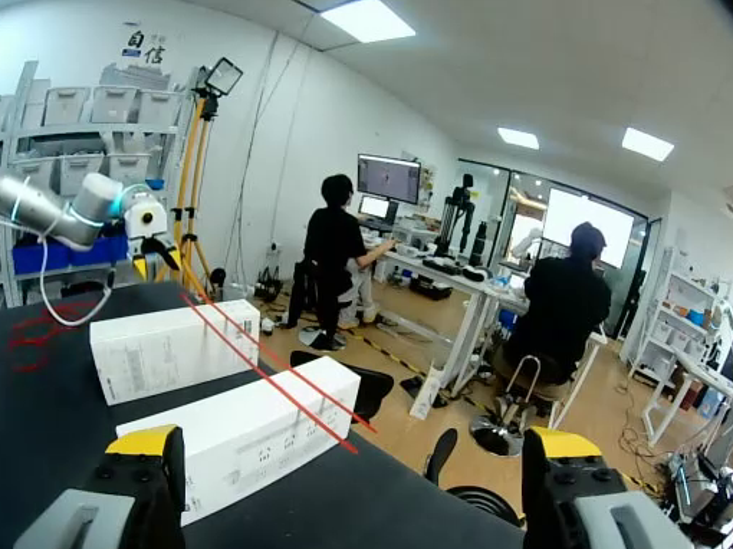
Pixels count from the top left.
Query: depth of the spot at pixel (114, 398)
Answer in feet.
Result: 1.0
Query: In terms of distance to the camera, which is greater: the spot at pixel (234, 428) or the spot at pixel (214, 239)?
Result: spot at pixel (214, 239)
Query: How far does the camera sit from the spot at pixel (259, 174)? Answer in feet.
Result: 8.7
Query: Which is the closer of the two, the spot at pixel (161, 132) or the spot at pixel (291, 142)?
Result: spot at pixel (161, 132)
Query: Camera distance of the spot at pixel (283, 104)? Answer in feet.
Result: 8.4
Query: I'm wondering how far the spot at pixel (234, 428) is from the spot at pixel (214, 239). Answer in feet.
Result: 8.6
